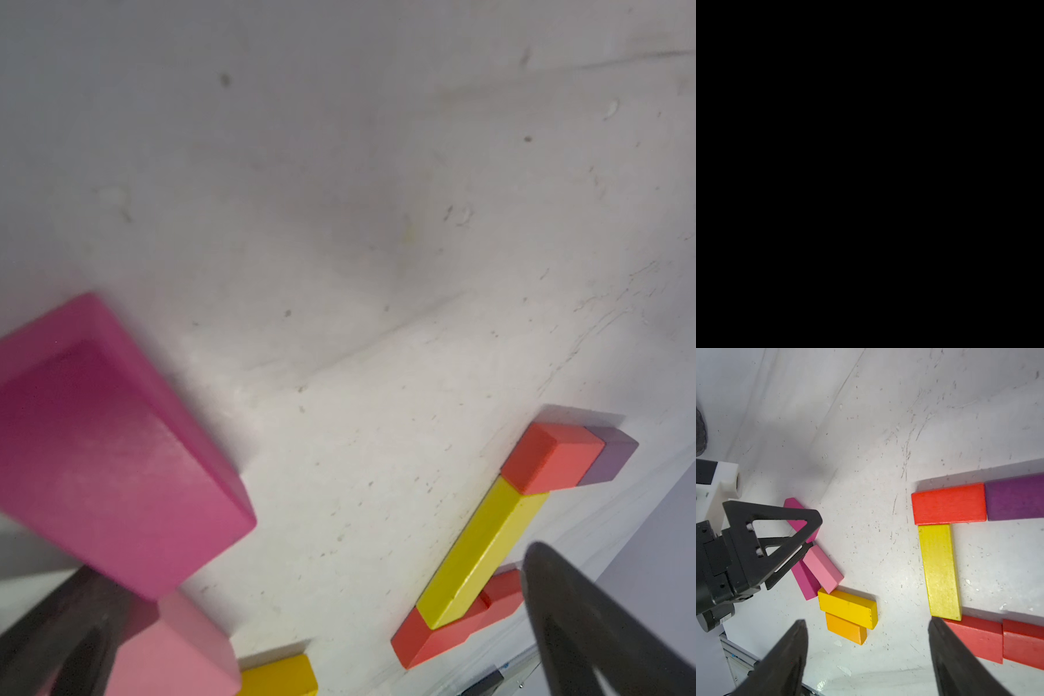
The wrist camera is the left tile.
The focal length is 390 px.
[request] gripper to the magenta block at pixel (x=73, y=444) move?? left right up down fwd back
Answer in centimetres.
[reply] left 4.1, up 4.7, back 1.4
